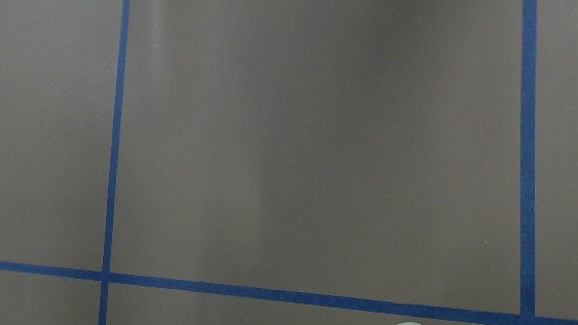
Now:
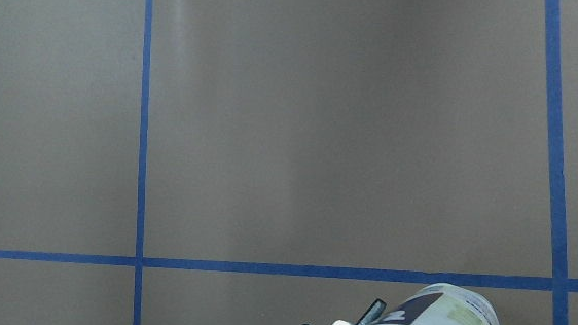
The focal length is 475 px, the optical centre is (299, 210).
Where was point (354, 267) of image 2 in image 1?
[323, 294]
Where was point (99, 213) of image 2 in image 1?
[66, 225]
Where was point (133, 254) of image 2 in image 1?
[99, 269]
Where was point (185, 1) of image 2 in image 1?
[163, 12]
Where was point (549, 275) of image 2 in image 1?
[517, 312]
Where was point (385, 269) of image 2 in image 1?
[354, 298]
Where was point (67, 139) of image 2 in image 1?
[36, 147]
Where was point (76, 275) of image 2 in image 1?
[40, 287]
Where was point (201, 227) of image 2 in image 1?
[170, 245]
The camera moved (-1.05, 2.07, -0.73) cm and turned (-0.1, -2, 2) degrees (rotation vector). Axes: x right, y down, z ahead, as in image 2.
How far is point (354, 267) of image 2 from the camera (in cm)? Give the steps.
Same point in image 1: (323, 294)
Lens distortion: small
Without the rotation = (323, 294) rotated by (0.1, 2, -2) degrees = (343, 292)
Parallax in y = 292 - 267 = 25 px
Pixels from centre = 292 - 210 = 82 px
Depth = (focal length * move down - pixels from centre * move ahead) / parallax = (475 * 2.07 - 82 * (-0.73)) / 25 = (983.25 - (-59.86)) / 25 = 1043.11 / 25 = 41.7 cm
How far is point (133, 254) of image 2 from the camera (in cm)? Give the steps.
Same point in image 1: (99, 269)
Lens distortion: small
Without the rotation = (99, 269) rotated by (0.1, 2, -2) degrees = (120, 274)
Parallax in y = 274 - 254 = 20 px
Pixels from centre = 274 - 210 = 64 px
Depth = (focal length * move down - pixels from centre * move ahead) / parallax = (475 * 2.07 - 64 * (-0.73)) / 20 = (983.25 - (-46.72)) / 20 = 1029.97 / 20 = 51.5 cm
